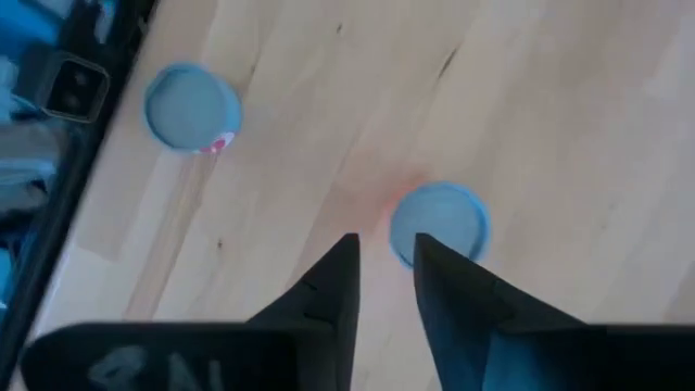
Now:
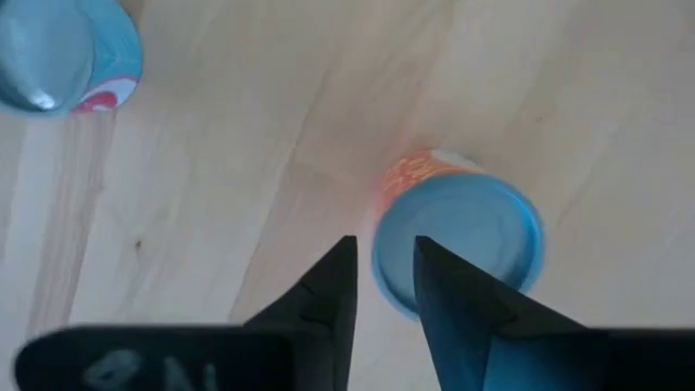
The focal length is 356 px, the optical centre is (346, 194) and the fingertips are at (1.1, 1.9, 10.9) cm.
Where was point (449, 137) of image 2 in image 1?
[435, 166]
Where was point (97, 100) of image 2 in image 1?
[216, 145]
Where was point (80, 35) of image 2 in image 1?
[216, 106]
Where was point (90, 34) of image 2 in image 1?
[222, 103]
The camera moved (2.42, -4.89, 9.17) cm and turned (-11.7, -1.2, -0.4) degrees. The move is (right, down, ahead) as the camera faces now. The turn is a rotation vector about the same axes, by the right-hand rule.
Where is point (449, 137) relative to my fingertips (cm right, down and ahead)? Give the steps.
In image 1: (435, 166)
Lens distortion: small
Without the rotation = (435, 166) rotated by (11.7, 1.2, 0.4) degrees = (447, 91)
Shift in y = 91 − 137 = -46 px
Pixels from centre = 91 − 194 = -103 px
Depth = (focal length × move down − pixels from centre × move ahead) / shift = (356 × (-4.89) − (-103) × 9.17) / (-46) = (-1740.84 − (-944.51)) / (-46) = -796.33 / (-46) = 17.3 cm
Right of the camera = (x − centre x) × depth / focal length = (449 − 346) × 17.3 / 356 = 5.0 cm
Down from the camera = (y − centre y) × depth / focal length = (137 − 194) × 17.3 / 356 = -2.8 cm
From the fingertips = (right, down, depth) − fingertips = (5.0, -2.8, 17.3) − (1.1, 1.9, 10.9) = (3.9, -4.7, 6.4) cm
Between the fingers? no
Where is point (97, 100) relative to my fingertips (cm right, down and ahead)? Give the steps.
In image 1: (216, 145)
Lens distortion: small
Without the rotation = (216, 145) rotated by (11.7, 1.2, 0.4) degrees = (219, 67)
Shift in x = 219 − 97 = 122 px
Pixels from centre = 219 − 346 = -127 px
Depth = (focal length × move right − pixels from centre × move ahead) / shift = (356 × 2.42 − (-127) × 9.17) / 122 = (861.52 − (-1164.59)) / 122 = 2026.11 / 122 = 16.6 cm
Right of the camera ≈ -11.8 cm
Down from the camera ≈ -4.5 cm
From the fingertips = (right, down, depth) − fingertips = (-11.8, -4.5, 16.6) − (1.1, 1.9, 10.9) = (-12.9, -6.4, 5.7) cm
Between the fingers? no
